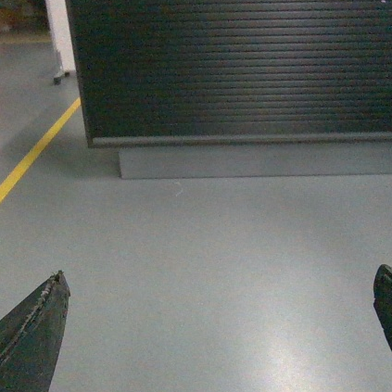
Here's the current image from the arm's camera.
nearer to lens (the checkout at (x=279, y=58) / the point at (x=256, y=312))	point at (x=256, y=312)
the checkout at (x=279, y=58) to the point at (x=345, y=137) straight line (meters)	0.346
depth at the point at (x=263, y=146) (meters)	1.303
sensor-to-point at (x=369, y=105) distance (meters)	1.200
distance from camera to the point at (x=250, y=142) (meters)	1.247
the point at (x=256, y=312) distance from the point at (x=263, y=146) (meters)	0.667
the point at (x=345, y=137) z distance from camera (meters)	1.245
